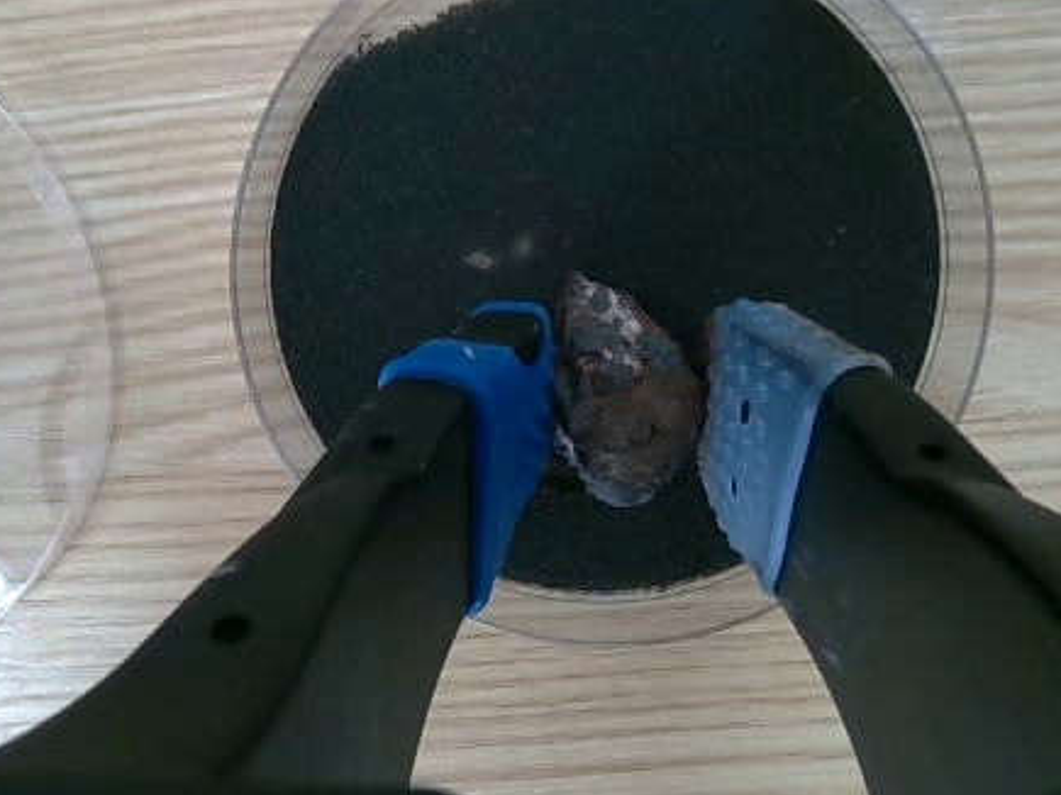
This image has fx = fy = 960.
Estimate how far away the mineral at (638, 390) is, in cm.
15.1
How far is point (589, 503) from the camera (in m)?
0.13
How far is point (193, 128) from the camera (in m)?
0.12
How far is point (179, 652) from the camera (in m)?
0.08
